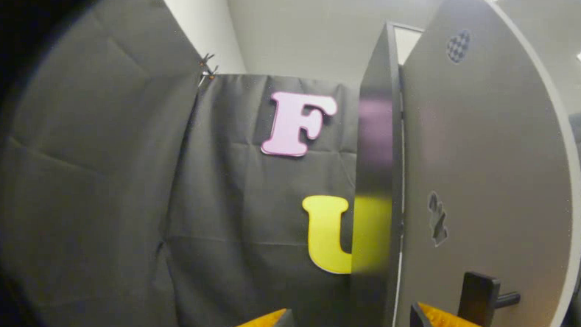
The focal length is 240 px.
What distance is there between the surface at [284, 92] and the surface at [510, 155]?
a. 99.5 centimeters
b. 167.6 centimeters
a
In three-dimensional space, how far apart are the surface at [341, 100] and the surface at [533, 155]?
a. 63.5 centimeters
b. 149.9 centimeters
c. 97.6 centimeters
c
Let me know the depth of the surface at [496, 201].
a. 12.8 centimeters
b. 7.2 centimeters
a
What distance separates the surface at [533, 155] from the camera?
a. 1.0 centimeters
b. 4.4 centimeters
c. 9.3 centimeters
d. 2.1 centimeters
c
